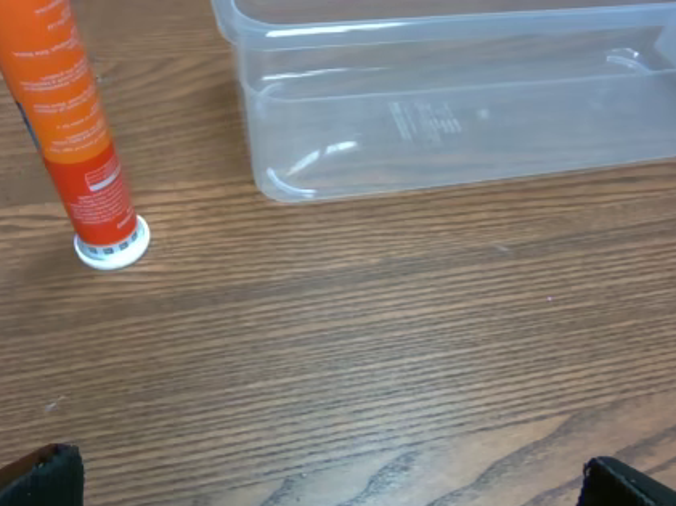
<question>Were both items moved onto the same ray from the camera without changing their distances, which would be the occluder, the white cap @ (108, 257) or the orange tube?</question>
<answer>the orange tube</answer>
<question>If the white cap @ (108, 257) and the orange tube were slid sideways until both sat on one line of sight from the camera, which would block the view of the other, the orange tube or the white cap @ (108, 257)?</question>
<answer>the orange tube</answer>
